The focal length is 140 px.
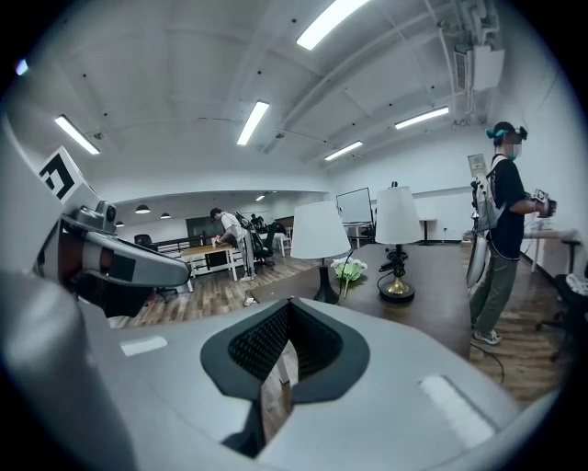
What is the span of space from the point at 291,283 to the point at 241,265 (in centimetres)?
303.4

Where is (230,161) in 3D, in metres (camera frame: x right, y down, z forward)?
(-1.718, -1.942, 3.338)

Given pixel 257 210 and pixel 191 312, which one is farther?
pixel 257 210

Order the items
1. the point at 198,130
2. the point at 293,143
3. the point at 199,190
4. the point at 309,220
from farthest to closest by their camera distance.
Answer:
1. the point at 293,143
2. the point at 199,190
3. the point at 198,130
4. the point at 309,220

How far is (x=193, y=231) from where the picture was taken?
383.8 cm

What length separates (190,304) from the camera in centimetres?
169.2

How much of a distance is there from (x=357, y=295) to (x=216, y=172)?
3.96 m

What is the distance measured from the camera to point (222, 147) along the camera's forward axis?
10.387 ft

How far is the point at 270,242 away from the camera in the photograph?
3.27 metres

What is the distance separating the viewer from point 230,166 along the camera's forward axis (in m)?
3.36

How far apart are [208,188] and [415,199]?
5277 millimetres

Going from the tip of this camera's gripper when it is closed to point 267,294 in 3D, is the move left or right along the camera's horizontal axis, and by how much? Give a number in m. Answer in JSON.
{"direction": "left", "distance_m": 0.108}

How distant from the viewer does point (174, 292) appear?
2065mm

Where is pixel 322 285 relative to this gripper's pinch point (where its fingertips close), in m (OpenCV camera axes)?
(0.115, 0.140, 0.380)

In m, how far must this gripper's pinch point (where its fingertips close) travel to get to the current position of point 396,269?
0.47

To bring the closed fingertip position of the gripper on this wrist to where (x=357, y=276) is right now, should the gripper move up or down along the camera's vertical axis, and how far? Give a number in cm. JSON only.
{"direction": "down", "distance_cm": 14.6}

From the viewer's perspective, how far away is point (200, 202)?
3903 millimetres

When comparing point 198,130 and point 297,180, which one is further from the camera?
point 297,180

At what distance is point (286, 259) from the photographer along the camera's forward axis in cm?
387.2

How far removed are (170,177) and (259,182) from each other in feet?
7.75

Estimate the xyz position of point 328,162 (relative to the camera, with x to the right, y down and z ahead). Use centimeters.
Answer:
(131.4, -266.9, 483.6)

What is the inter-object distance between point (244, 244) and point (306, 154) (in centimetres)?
366.7

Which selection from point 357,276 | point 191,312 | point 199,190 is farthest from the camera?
point 199,190

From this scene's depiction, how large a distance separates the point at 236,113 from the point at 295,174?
8.679ft

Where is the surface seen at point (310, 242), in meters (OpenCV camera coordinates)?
(0.052, 0.027, 0.410)

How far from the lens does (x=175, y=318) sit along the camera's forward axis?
1309 mm

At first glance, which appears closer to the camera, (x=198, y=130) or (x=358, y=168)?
(x=198, y=130)
